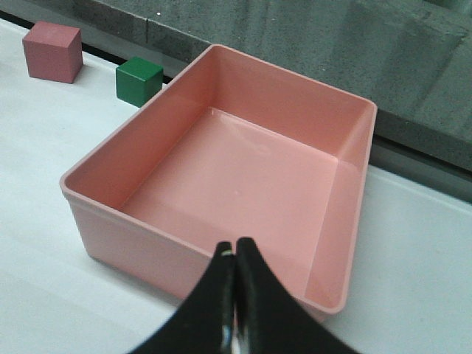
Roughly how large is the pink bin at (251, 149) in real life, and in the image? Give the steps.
Physical span: about 25.6 cm
Edge pixels: (89, 153), (361, 197)
Apparent span = sqrt((361 - 89)^2 + (197 - 153)^2) = 276 px
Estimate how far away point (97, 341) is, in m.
0.306
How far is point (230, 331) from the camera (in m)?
0.069
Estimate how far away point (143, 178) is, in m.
0.432
